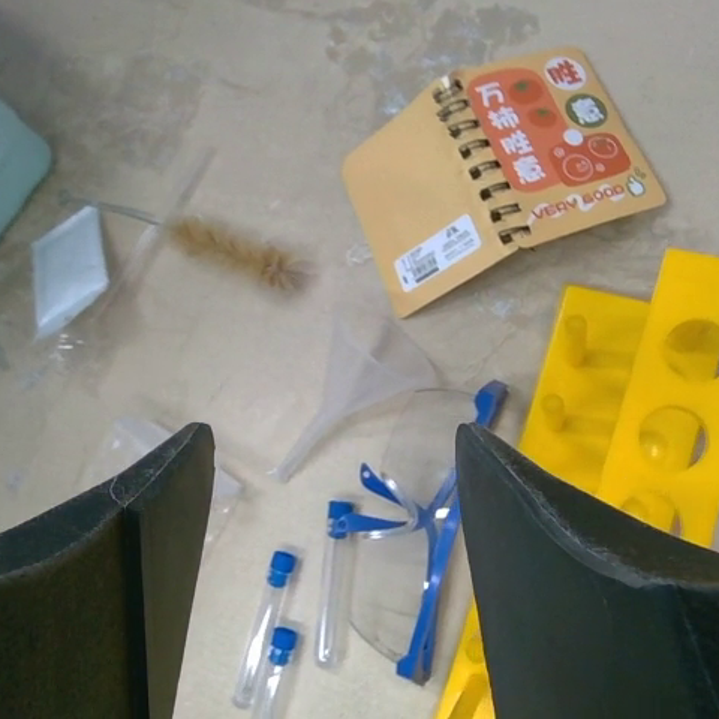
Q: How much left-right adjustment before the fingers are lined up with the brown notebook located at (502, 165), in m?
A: Right by 0.082 m.
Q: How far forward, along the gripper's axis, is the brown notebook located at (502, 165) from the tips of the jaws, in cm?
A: 19.7 cm.
